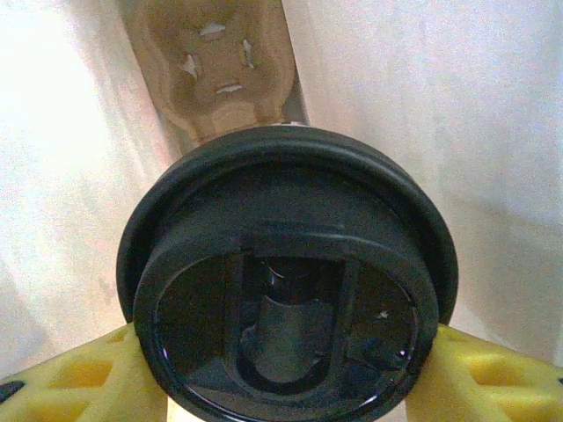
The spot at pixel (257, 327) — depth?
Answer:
Approximately 77 millimeters.
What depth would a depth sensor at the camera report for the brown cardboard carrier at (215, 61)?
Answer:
The brown cardboard carrier at (215, 61) sits about 281 millimeters away.
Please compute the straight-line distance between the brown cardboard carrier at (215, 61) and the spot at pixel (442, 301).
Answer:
Around 260 millimeters, point to point.
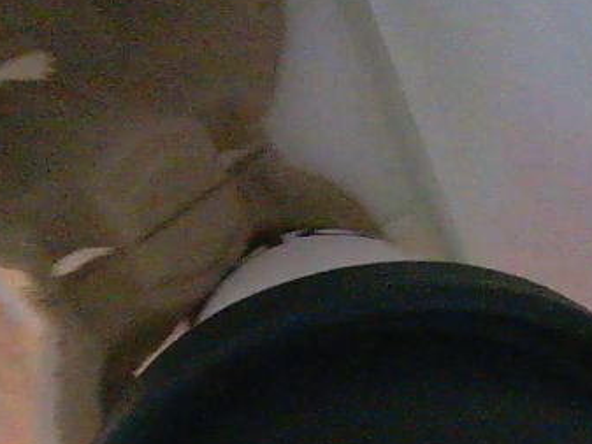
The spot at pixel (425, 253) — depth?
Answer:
Approximately 201 millimeters.
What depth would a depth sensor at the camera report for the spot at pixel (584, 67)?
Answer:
The spot at pixel (584, 67) sits about 189 millimeters away.
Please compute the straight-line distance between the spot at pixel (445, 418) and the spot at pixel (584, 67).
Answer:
Around 147 millimeters, point to point.
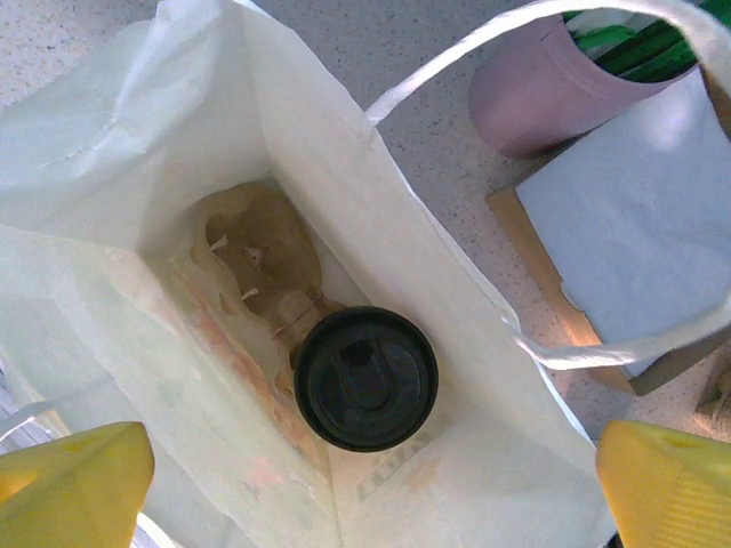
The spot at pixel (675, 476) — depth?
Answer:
Approximately 71 millimeters.
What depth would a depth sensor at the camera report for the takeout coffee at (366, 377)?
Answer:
The takeout coffee at (366, 377) sits about 261 millimeters away.
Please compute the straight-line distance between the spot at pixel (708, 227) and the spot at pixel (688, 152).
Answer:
Around 71 millimeters, point to point.
